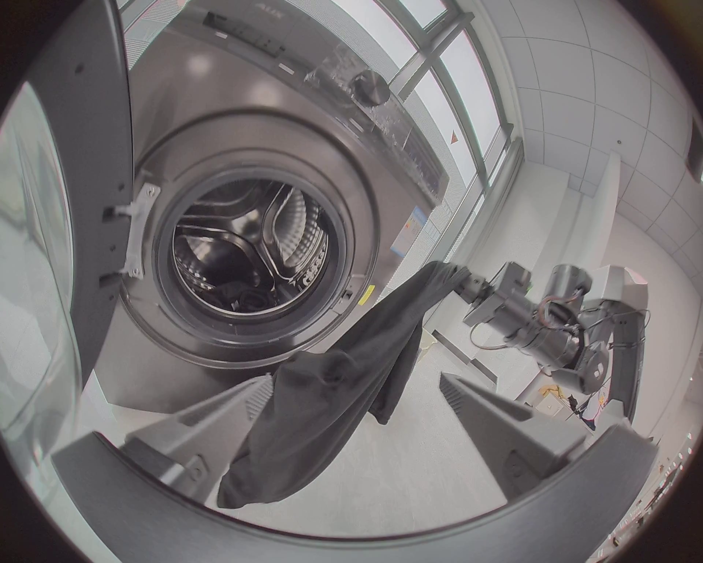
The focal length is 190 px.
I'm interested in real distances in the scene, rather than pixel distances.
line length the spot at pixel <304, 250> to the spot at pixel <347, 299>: 30.9 centimeters.
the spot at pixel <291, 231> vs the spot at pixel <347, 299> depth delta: 15.8 centimeters.
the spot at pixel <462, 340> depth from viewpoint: 210.3 centimeters.
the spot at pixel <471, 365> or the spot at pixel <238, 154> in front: The spot at pixel <238, 154>.
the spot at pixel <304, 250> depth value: 65.3 centimeters.
